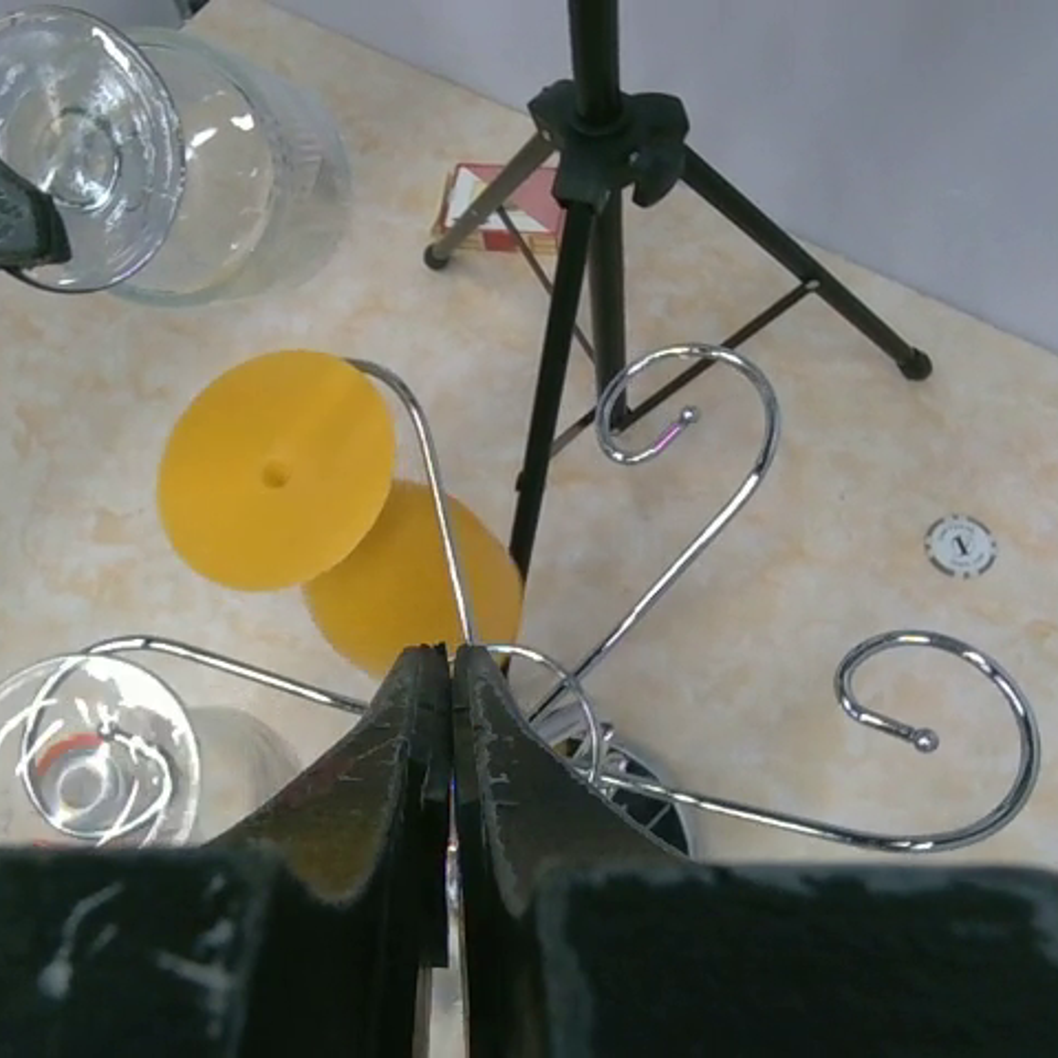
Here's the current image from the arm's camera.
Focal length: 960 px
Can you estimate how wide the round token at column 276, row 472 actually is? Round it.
~8 cm
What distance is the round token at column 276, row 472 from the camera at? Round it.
~28 cm
